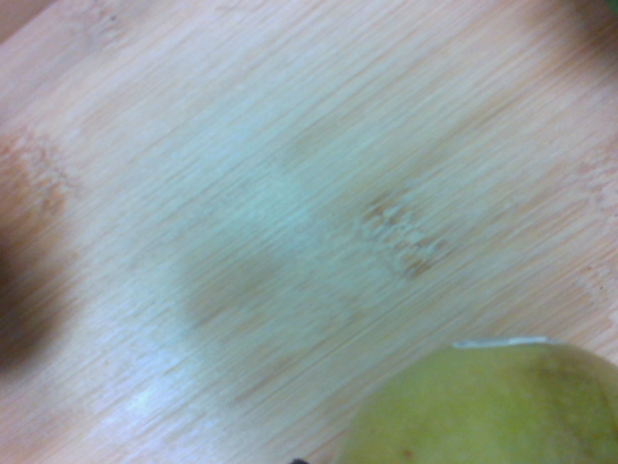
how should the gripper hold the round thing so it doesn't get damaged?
gently, around its sides
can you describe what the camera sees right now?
it's a close-up, slightly blurry view of a pale surface with visible grain and a few rough marks. a green, rounded fruit with a whitish sticker-like edge on top sits at the bottom right, partly cut off. there are soft shadows at the left and top right, and a bit of green in the top right corner.
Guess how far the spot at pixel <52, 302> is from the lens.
Roughly 149 mm.
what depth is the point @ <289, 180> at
It's 146 mm away.
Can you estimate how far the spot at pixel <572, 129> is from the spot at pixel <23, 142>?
approx 115 mm
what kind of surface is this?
light wood, looks like bamboo
